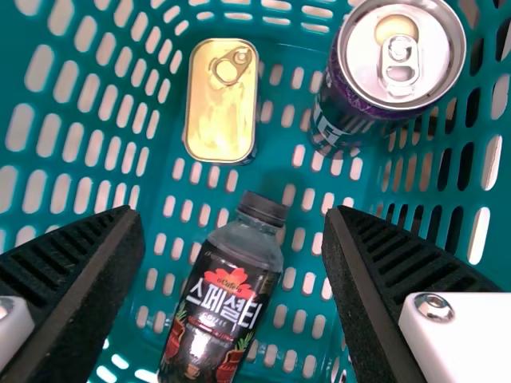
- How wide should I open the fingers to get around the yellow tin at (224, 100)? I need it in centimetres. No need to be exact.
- Roughly 6 cm.
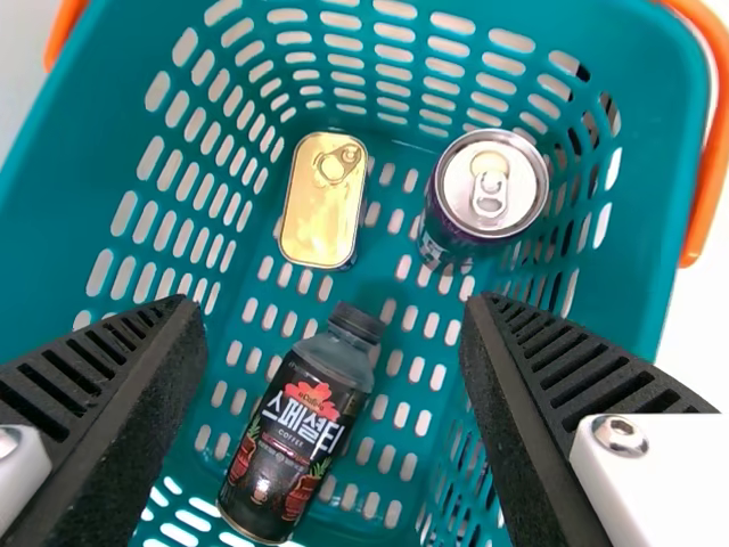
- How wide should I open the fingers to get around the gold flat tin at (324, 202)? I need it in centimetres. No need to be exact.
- Roughly 6 cm.
